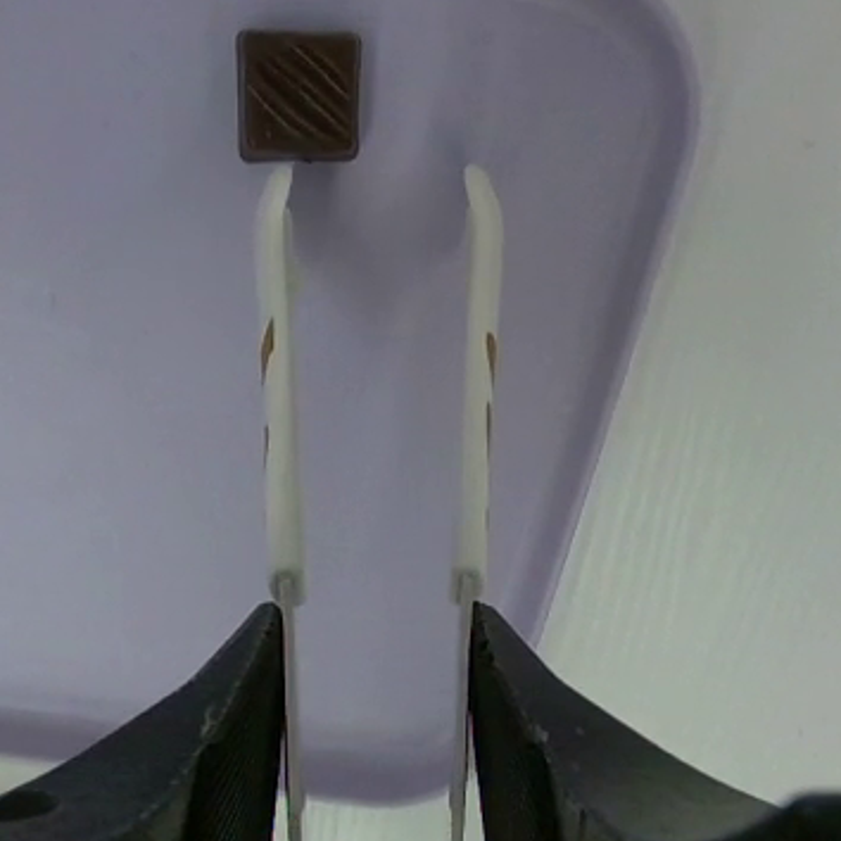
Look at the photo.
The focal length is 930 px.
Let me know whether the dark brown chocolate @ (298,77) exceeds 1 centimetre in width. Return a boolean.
true
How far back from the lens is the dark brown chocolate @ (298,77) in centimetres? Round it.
19 centimetres
